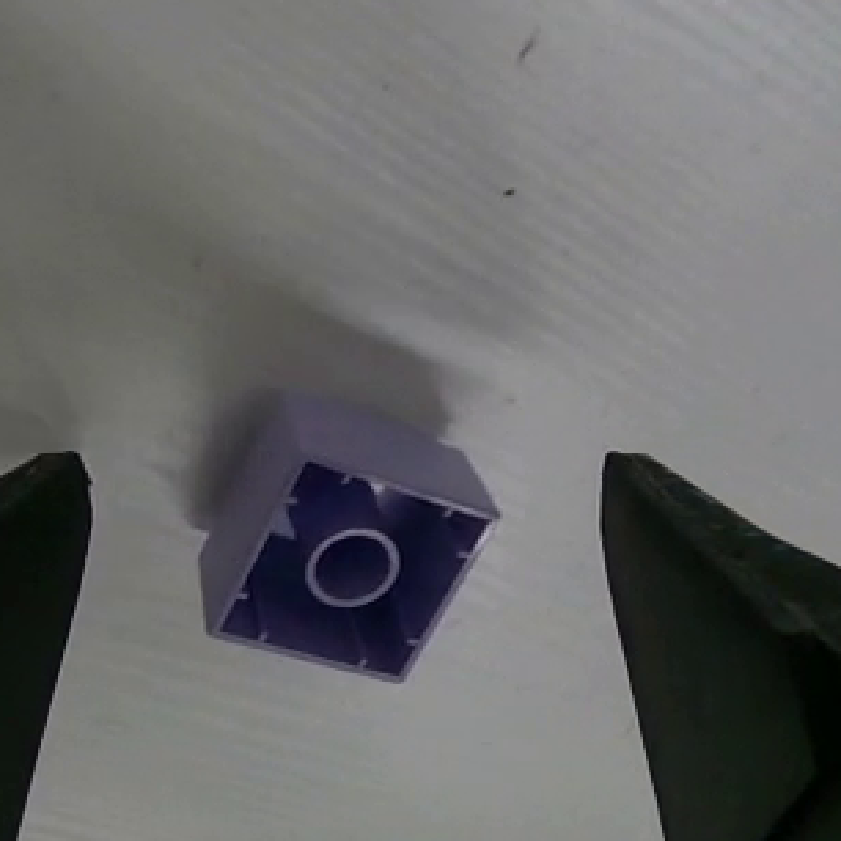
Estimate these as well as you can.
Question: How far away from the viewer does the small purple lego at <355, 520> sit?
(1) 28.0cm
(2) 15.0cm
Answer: 2

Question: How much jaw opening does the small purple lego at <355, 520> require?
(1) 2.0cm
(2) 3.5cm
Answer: 2

